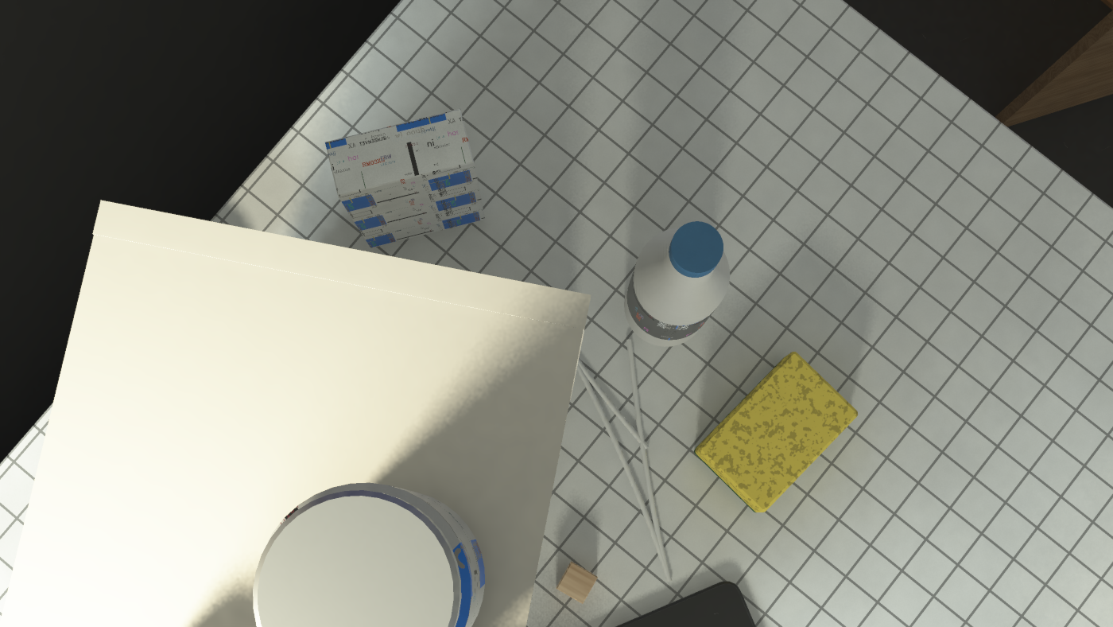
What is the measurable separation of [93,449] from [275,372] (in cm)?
8.8

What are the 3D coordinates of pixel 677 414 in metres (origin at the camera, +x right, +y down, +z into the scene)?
(0.087, 0.072, 1.074)

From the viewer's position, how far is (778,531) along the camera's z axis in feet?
3.49

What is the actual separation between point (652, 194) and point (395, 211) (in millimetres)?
205

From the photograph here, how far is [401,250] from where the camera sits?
3.574 feet

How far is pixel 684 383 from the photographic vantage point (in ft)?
3.53

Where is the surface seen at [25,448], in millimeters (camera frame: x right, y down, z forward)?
(-378, 96, 1067)

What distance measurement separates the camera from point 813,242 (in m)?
1.09

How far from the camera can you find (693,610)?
1047 mm

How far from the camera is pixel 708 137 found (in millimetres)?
1103

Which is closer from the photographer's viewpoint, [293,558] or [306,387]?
[293,558]

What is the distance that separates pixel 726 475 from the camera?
103.3 centimetres

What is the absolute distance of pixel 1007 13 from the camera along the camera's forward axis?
1.94m

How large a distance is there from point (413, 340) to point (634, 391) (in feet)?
1.34

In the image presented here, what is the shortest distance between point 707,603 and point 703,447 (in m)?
0.11

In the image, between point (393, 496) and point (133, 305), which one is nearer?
point (393, 496)

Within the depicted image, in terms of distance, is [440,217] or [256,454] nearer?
[256,454]

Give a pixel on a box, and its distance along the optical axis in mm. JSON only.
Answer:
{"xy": [407, 178], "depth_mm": 919}
